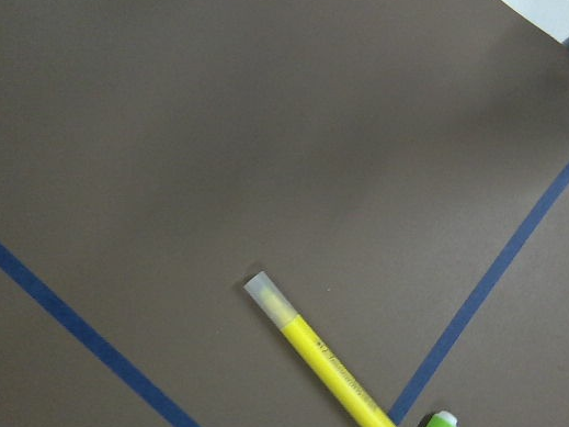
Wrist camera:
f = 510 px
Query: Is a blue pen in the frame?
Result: No
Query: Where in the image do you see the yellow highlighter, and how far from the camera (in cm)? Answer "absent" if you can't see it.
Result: (321, 359), 31.3 centimetres
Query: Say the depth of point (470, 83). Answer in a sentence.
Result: I'd estimate 39.3 centimetres.
